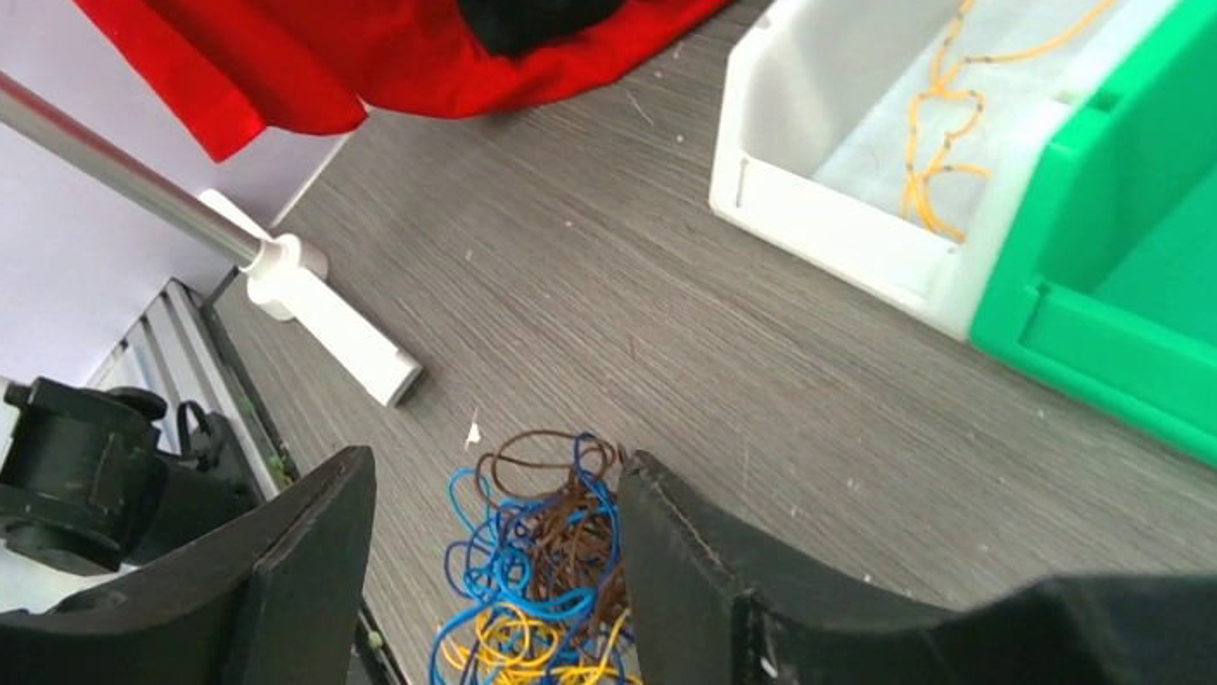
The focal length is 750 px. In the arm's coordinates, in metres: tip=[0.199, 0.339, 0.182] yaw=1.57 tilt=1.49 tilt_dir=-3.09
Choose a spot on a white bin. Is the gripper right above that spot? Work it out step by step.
White bin: at (834, 56)
Spot straight below the gripper: (761, 646)
Error right in the picture ~ 0.090 m
Error up in the picture ~ 0.205 m
Picture right, in the arm's axes = (cos(yaw), sin(yaw)) = (cos(1.57), sin(1.57)) = (0.001, 1.000)
Picture up, in the arm's axes = (-sin(yaw), cos(yaw)) = (-1.000, 0.001)
Move = error right * picture right + error up * picture up = 0.090 * (0.001, 1.000) + 0.205 * (-1.000, 0.001) = (-0.205, 0.090) m
Target = tip + move = (0.199, 0.339) + (-0.205, 0.090) = (-0.006, 0.429) m
Distance to move = sqrt((-0.205)**2 + 0.090**2) = 0.224 m
Lined up (within 0.02 m)? 0.224 >= 0.02, so no
